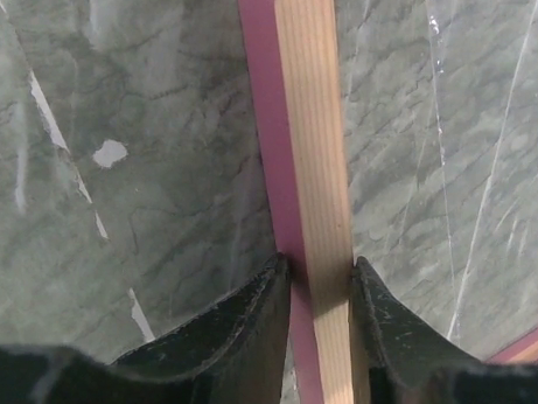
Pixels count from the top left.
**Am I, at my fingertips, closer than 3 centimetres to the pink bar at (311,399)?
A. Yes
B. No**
B

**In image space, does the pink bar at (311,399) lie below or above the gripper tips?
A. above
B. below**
B

